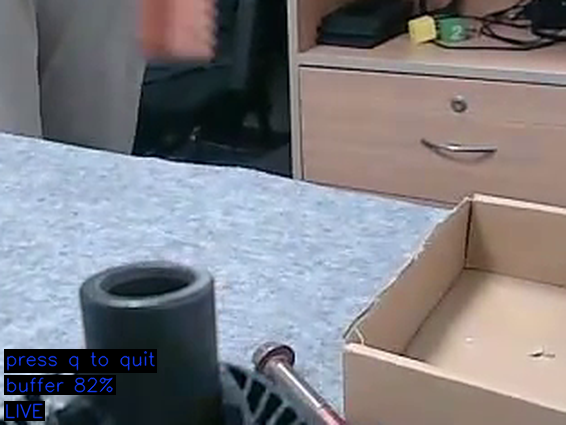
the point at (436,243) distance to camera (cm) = 38.9
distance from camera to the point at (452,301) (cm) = 40.2
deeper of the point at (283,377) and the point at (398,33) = point at (398,33)
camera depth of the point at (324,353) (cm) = 36.4
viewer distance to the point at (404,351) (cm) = 36.6
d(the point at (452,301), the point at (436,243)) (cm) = 3.3
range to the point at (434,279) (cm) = 39.2
